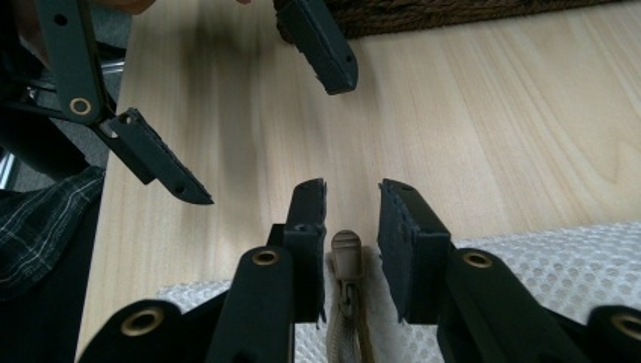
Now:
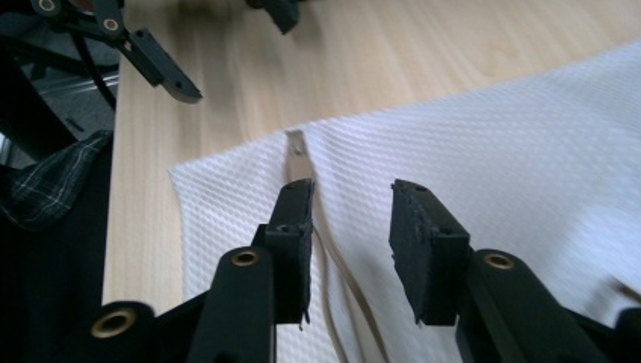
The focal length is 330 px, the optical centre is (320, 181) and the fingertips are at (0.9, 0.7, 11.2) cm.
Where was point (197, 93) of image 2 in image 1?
[206, 197]
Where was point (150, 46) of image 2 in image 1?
[139, 136]
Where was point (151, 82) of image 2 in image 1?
[142, 180]
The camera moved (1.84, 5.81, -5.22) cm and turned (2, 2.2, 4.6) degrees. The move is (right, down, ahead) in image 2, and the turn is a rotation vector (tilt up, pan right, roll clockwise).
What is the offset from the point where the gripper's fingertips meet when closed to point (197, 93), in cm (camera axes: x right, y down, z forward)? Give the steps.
Match in image 1: (206, 197)
Lens distortion: small
Without the rotation = (206, 197) rotated by (-2, -2.2, -4.6) degrees = (193, 219)
Disparity in y = 219 - 93 = 126 px
Pixels from centre = 219 - 181 = 38 px
Depth = (focal length * move down - pixels from centre * move ahead) / disparity = (330 * 5.81 - 38 * (-5.22)) / 126 = (1917.3 - (-198.36)) / 126 = 2115.66 / 126 = 16.8 cm
Right of the camera = (x - centre x) * depth / focal length = (197 - 320) * 16.8 / 330 = -6.3 cm
Down from the camera = (y - centre y) * depth / focal length = (93 - 181) * 16.8 / 330 = -4.5 cm
From the fingertips = (right, down, depth) - fingertips = (-6.3, -4.5, 16.8) - (0.9, 0.7, 11.2) = (-7.2, -5.2, 5.6) cm
Would closing now pinch that exact spot? no
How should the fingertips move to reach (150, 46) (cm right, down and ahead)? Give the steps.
Match in image 1: (139, 136)
Lens distortion: small
Without the rotation = (139, 136) rotated by (-2, -2.2, -4.6) degrees = (120, 162)
Disparity in y = 162 - 46 = 116 px
Pixels from centre = 162 - 181 = -19 px
Depth = (focal length * move down - pixels from centre * move ahead) / disparity = (330 * 5.81 - (-19) * (-5.22)) / 116 = (1917.3 - 99.18) / 116 = 1818.12 / 116 = 15.7 cm
Right of the camera = (x - centre x) * depth / focal length = (150 - 320) * 15.7 / 330 = -8.1 cm
Down from the camera = (y - centre y) * depth / focal length = (46 - 181) * 15.7 / 330 = -6.4 cm
From the fingertips = (right, down, depth) - fingertips = (-8.1, -6.4, 15.7) - (0.9, 0.7, 11.2) = (-9.0, -7.1, 4.5) cm
Would closing now pinch that exact spot? no
